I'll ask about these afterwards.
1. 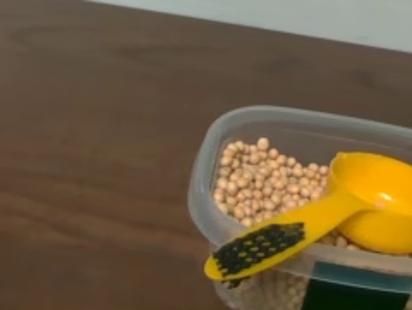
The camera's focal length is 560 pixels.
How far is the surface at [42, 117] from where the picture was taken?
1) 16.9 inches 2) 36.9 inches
1
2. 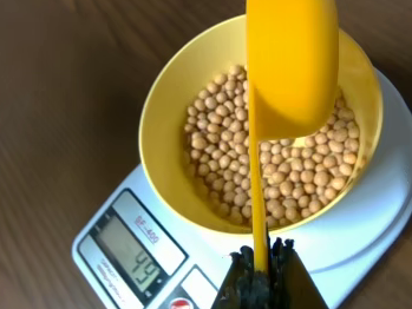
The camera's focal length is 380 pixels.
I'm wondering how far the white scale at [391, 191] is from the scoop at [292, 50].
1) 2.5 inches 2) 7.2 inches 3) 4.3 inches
3
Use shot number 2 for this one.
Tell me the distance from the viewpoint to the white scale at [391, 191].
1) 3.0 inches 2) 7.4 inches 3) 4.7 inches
2
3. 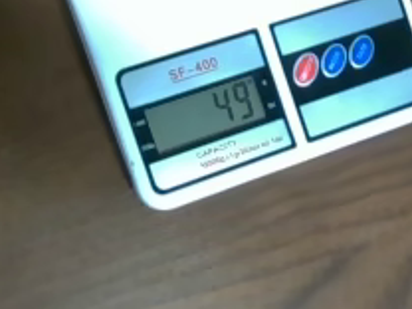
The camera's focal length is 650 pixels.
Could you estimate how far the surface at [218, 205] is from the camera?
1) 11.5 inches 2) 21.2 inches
1
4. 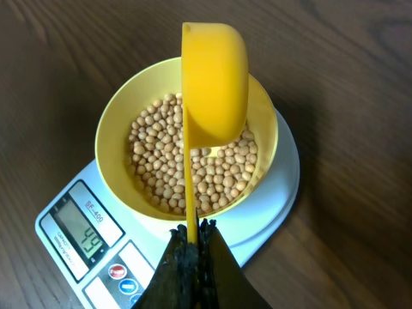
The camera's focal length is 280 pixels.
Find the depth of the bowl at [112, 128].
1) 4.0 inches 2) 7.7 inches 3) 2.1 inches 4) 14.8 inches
2
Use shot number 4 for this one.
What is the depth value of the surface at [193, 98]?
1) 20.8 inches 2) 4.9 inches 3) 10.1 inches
2
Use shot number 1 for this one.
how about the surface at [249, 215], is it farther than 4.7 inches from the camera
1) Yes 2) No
1
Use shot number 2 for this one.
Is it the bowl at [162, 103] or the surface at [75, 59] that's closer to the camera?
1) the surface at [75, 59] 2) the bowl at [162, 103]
2
